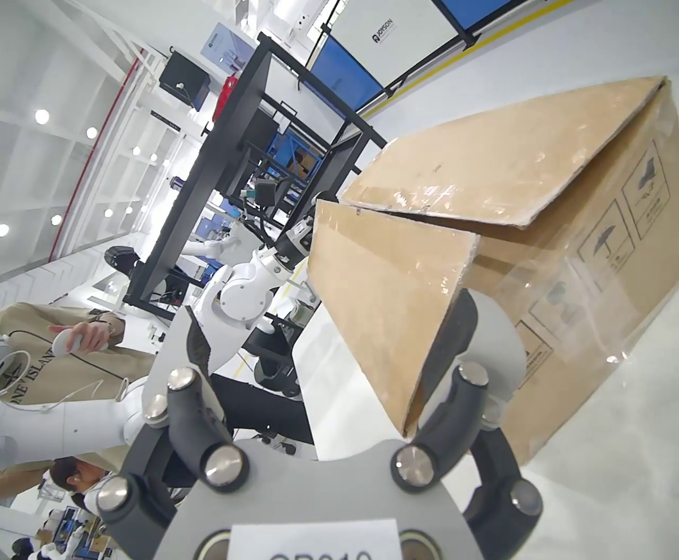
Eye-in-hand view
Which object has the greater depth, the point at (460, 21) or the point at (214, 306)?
the point at (460, 21)

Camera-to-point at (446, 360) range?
approx. 8.4 cm

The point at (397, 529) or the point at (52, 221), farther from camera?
the point at (52, 221)

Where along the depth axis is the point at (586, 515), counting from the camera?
approx. 16.8 cm

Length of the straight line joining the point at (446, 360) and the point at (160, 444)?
approx. 8.9 cm

